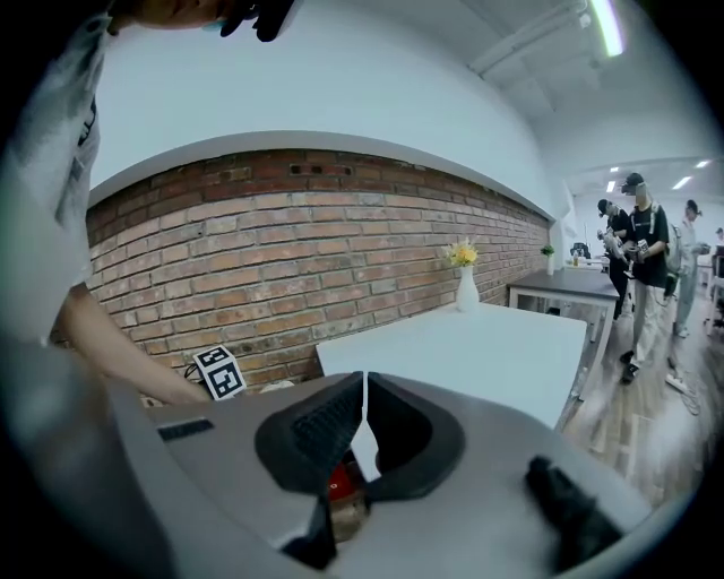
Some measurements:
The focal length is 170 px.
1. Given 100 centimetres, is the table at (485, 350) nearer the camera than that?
yes
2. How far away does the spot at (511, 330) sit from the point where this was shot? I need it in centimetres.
Roughly 46.4 centimetres from the viewpoint.
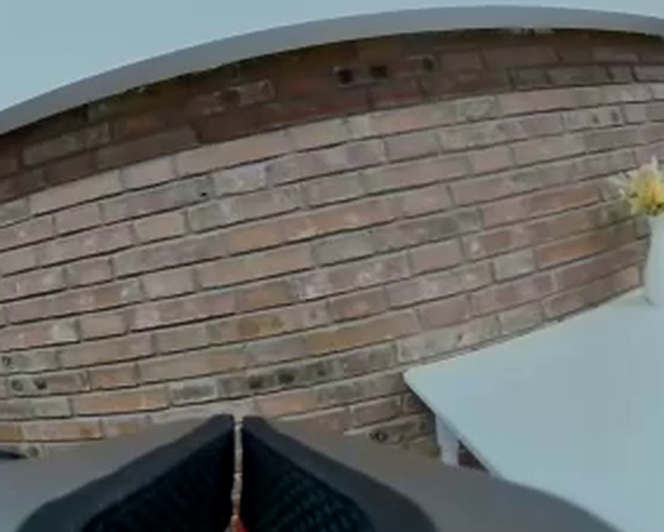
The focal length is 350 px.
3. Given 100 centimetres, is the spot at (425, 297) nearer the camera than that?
yes
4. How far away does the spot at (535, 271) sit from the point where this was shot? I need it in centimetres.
Roughly 82.4 centimetres from the viewpoint.
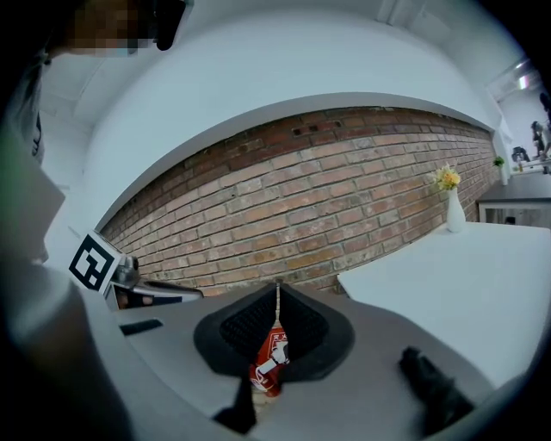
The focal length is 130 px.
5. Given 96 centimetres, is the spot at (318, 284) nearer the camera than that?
yes
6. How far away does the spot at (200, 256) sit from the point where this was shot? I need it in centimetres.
Roughly 56.8 centimetres from the viewpoint.
